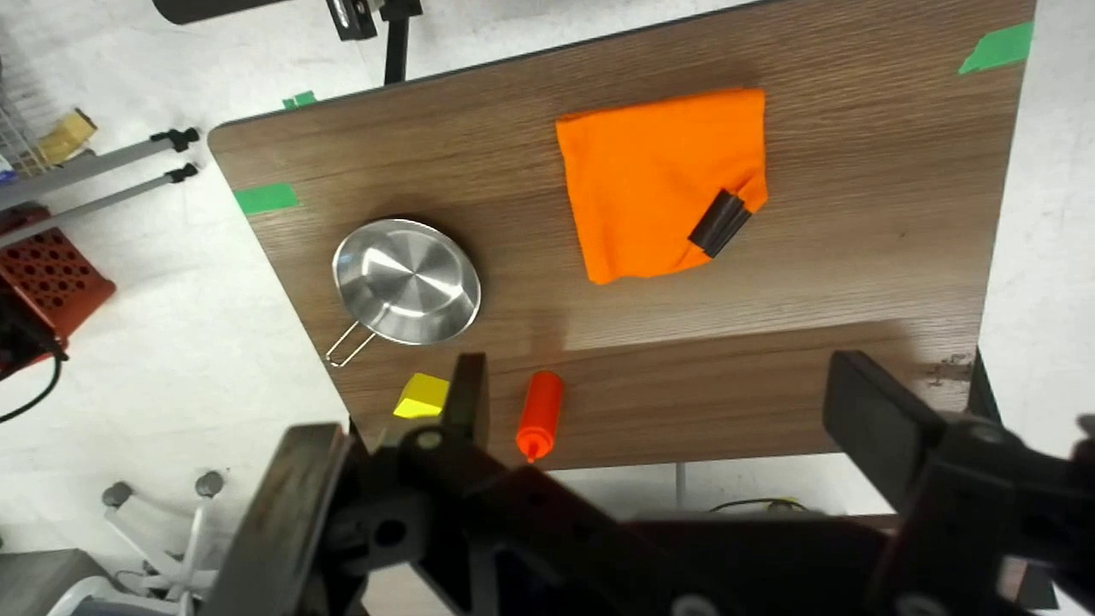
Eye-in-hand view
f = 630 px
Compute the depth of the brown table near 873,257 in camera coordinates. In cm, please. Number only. 53.4
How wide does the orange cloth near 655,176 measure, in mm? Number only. 157
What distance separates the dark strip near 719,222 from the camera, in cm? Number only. 50.6
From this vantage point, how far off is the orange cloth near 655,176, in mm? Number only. 505
